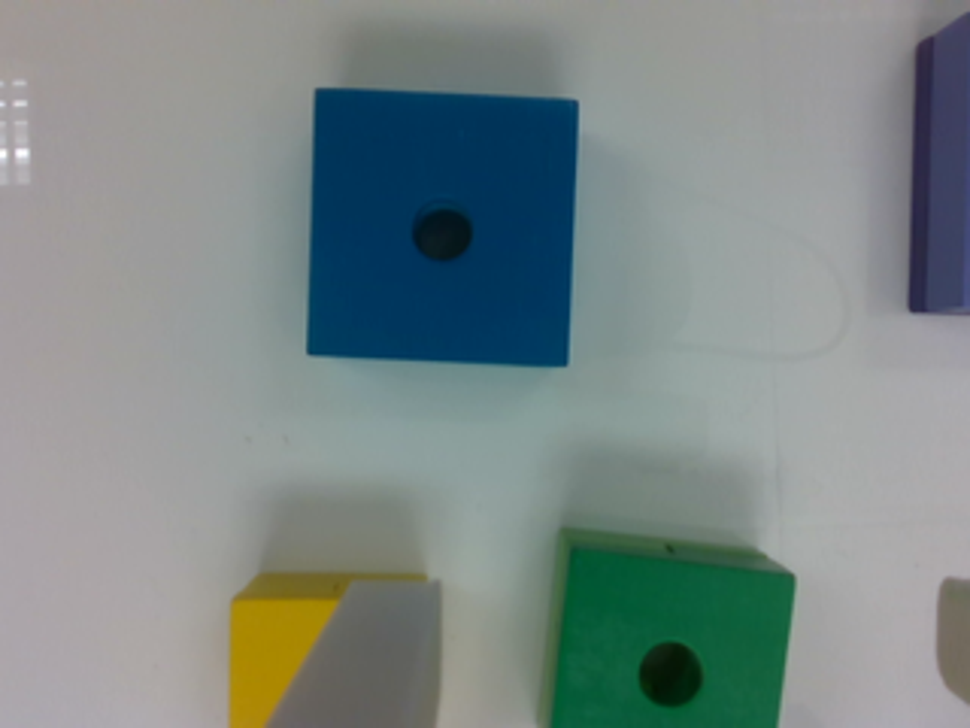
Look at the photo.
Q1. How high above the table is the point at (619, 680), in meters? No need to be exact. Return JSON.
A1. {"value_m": 0.03}

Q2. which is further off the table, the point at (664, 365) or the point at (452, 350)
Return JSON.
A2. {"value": "point at (452, 350)"}

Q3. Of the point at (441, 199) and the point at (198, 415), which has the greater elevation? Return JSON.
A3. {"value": "point at (441, 199)"}

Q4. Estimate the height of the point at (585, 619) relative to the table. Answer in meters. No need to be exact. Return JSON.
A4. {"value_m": 0.03}

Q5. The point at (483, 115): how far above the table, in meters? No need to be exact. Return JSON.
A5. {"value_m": 0.03}

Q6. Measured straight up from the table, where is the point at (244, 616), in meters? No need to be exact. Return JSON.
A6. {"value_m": 0.03}

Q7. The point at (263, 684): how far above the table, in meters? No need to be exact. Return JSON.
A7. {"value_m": 0.03}

